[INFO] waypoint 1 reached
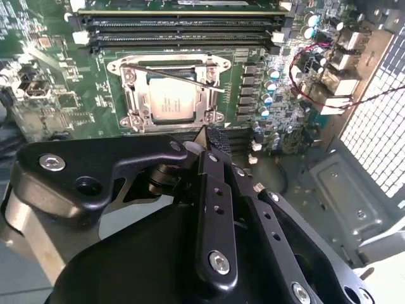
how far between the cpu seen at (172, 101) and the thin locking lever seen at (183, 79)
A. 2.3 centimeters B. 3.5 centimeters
A.
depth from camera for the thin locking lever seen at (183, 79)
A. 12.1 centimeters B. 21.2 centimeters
B.
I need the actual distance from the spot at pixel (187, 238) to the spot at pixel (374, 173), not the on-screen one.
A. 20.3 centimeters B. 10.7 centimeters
A.
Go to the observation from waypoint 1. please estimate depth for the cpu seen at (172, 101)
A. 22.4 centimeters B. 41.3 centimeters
A.
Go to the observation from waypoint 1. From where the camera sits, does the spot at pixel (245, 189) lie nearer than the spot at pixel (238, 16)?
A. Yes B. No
A.
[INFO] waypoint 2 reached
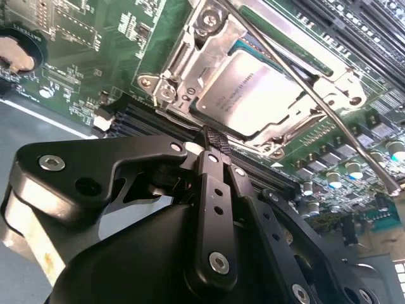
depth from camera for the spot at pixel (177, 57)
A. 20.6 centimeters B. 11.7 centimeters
B.
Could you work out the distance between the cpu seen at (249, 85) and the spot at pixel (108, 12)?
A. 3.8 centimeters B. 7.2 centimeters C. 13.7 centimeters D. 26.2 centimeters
B.
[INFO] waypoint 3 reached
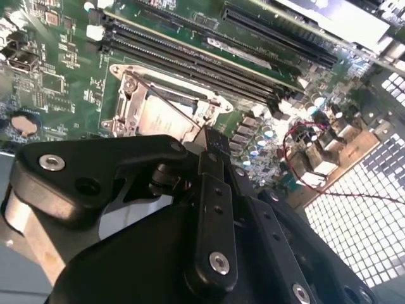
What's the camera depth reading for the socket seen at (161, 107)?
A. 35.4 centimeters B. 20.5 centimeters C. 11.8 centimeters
B.
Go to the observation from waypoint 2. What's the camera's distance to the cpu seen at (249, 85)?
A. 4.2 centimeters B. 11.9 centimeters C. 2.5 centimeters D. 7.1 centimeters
B.
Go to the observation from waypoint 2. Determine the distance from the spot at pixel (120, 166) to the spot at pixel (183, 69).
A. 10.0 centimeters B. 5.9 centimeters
B.
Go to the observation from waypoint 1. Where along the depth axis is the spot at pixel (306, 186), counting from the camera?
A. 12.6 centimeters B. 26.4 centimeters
B.
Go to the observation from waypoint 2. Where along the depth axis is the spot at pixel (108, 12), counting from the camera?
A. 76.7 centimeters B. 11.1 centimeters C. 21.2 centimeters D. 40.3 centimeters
B.
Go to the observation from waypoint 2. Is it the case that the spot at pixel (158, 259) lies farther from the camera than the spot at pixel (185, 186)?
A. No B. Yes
A.
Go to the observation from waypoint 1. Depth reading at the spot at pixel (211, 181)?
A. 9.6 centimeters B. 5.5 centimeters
A.
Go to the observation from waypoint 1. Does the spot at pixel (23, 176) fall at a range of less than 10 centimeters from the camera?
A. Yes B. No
A.
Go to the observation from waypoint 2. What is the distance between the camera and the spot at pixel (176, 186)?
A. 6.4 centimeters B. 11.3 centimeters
B.
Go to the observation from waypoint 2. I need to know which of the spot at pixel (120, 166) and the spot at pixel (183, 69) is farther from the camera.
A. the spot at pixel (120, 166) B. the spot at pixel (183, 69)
B.
